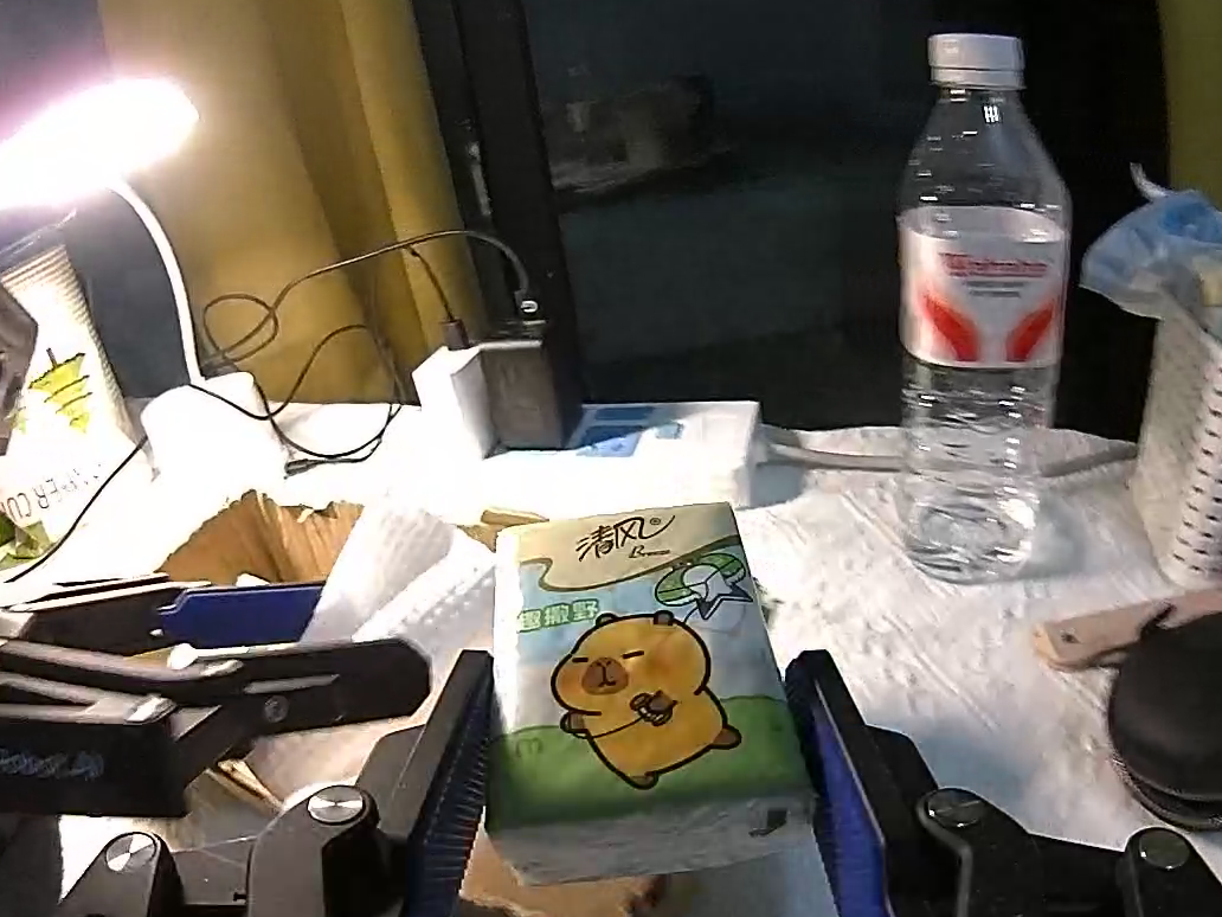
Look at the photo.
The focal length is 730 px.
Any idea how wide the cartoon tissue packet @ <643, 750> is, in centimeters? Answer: approximately 4.3 cm
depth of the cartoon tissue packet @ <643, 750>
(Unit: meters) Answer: approximately 0.097 m
